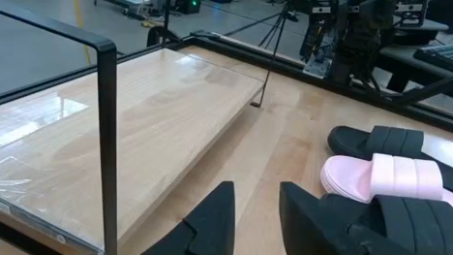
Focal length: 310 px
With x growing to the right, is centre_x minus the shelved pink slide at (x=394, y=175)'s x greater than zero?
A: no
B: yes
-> A: no
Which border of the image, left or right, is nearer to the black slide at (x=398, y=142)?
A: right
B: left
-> A: right
